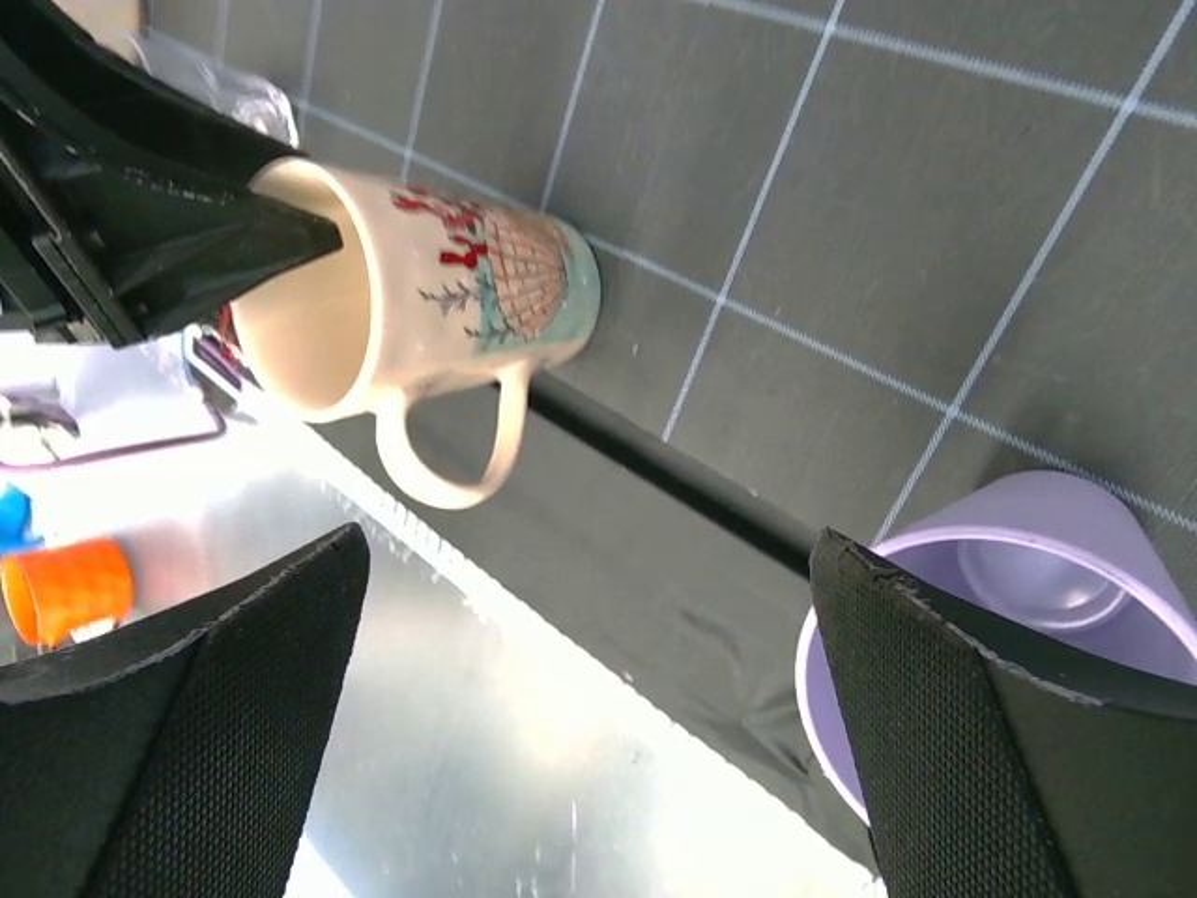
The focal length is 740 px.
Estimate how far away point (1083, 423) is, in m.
0.25
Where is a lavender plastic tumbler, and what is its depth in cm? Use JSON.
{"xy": [1061, 588], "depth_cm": 25.8}
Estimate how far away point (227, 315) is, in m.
0.53
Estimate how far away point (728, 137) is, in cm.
30.0
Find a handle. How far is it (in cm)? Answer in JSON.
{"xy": [404, 466], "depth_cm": 26.6}
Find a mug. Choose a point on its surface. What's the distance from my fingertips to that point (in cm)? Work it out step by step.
Where the fingertips would meet: pixel (587, 536), depth ≈ 14.9 cm
Mug: pixel (446, 294), depth ≈ 26.1 cm
Ahead = object depth − fingertip depth = 26.1 − 14.9 = 11.2 cm
Right of the fingertips ≈ -5.3 cm
Down from the fingertips ≈ -7.3 cm
Distance = √(ahead² + right² + down²) = √(11.2² + (-5.3)² + (-7.3)²) = 14.4 cm
